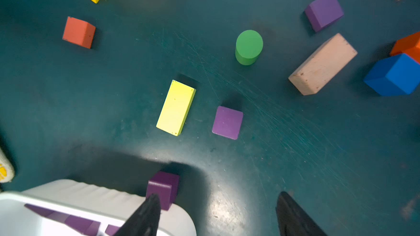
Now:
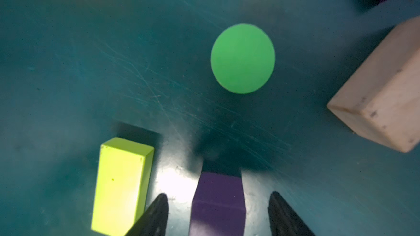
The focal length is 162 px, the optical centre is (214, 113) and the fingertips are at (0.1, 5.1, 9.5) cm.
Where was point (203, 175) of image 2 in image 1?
[221, 106]
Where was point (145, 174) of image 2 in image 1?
[191, 100]
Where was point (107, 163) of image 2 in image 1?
[174, 90]
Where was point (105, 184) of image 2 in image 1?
[170, 101]
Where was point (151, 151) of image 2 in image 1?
[195, 90]
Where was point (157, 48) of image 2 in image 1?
[206, 38]
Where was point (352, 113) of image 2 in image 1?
[295, 75]
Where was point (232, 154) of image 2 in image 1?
[237, 98]
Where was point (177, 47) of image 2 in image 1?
[216, 39]
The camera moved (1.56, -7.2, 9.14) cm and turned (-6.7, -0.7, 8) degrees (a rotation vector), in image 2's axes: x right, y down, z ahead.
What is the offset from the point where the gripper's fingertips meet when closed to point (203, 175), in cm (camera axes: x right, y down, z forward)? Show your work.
Match in image 1: (221, 106)
Lens distortion: small
With the camera's turn undone = (221, 106) rotated by (6.7, 0.7, -8) degrees = (221, 86)
Disparity in y = 86 - 175 = -89 px
Pixels from centre = 86 - 113 = -27 px
Depth = (focal length * move down - pixels from centre * move ahead) / disparity = (162 * (-7.2) - (-27) * 9.14) / (-89) = (-1166.4 - (-246.78)) / (-89) = -919.62 / (-89) = 10.3 cm
Right of the camera: about -0.7 cm
Down from the camera: about 3.7 cm
From the fingertips = (right, down, depth) - fingertips = (-0.7, 3.7, 10.3) - (0.1, 5.1, 9.5) = (-0.8, -1.4, 0.8) cm
Between the fingers? maybe
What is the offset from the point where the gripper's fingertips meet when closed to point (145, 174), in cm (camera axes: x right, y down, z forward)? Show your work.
Match in image 1: (191, 100)
Lens distortion: small
With the camera's turn undone = (191, 100) rotated by (6.7, 0.7, -8) degrees = (190, 84)
Disparity in y = 84 - 174 = -90 px
Pixels from centre = 84 - 113 = -29 px
Depth = (focal length * move down - pixels from centre * move ahead) / disparity = (162 * (-7.2) - (-29) * 9.14) / (-90) = (-1166.4 - (-265.06)) / (-90) = -901.34 / (-90) = 10.0 cm
Right of the camera: about -4.3 cm
Down from the camera: about 3.5 cm
From the fingertips = (right, down, depth) - fingertips = (-4.3, 3.5, 10.0) - (0.1, 5.1, 9.5) = (-4.4, -1.6, 0.5) cm
Between the fingers? maybe
